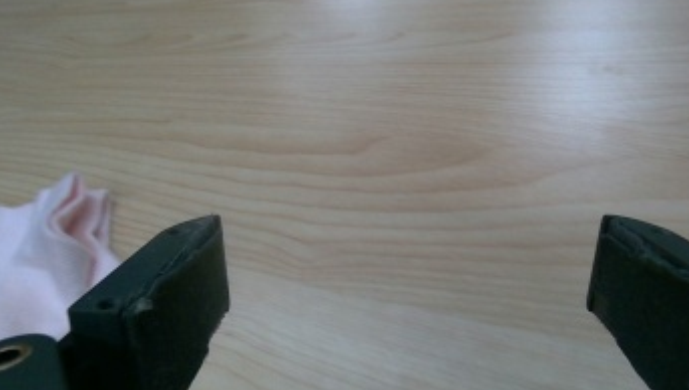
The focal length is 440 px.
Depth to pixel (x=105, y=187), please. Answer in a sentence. It's about 0.242 m away.
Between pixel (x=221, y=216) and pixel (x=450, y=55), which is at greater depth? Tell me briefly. Farther: pixel (x=450, y=55)
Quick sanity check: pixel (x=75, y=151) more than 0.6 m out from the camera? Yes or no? No
